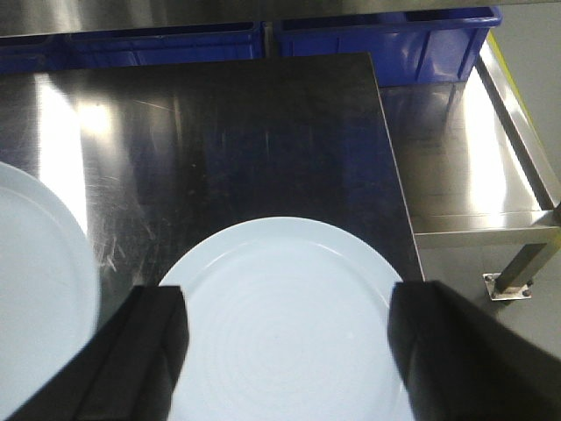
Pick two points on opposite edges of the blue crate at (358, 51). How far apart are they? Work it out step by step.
True span ~ 46.0 cm
Edge pixels: (282, 56), (482, 43)
Span in pixels = sqrt((482 - 282)**2 + (56 - 43)**2) = 200 px
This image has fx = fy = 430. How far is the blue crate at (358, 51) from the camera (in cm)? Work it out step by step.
Distance from the camera = focal length * true span / span in pixels = 430 * 46.0 / 200 = 98.9 cm
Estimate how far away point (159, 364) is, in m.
0.09
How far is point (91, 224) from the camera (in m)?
0.36
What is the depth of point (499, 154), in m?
0.92
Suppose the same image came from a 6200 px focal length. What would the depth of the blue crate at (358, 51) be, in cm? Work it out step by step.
Distance from the camera = focal length * true span / span in pixels = 6200 * 46.0 / 200 = 1426.0 cm
